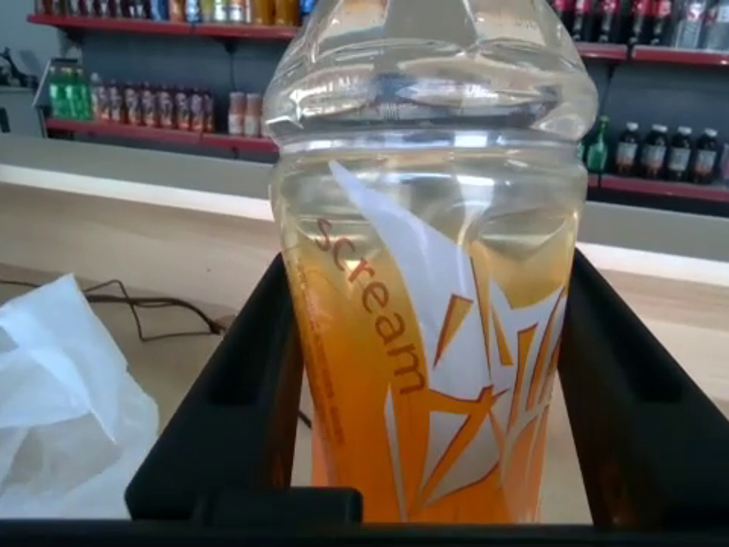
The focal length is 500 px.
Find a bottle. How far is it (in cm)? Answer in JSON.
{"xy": [628, 143], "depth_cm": 166.3}
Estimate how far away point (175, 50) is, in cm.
198.1
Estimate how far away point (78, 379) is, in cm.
27.0
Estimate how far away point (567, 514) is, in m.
0.330
